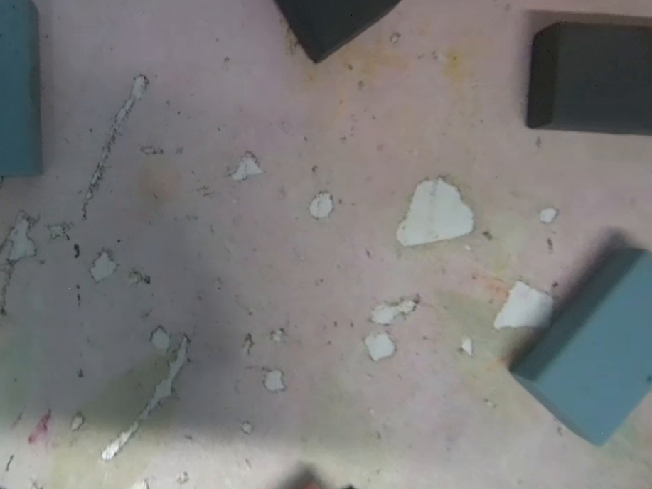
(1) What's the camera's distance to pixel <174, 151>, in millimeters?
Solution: 125 mm
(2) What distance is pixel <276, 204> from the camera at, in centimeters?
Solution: 13.4 cm
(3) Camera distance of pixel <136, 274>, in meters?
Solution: 0.125 m
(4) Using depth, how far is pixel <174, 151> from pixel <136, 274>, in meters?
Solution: 0.034 m
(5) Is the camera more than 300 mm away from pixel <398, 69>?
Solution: No
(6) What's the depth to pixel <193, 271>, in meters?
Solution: 0.129 m
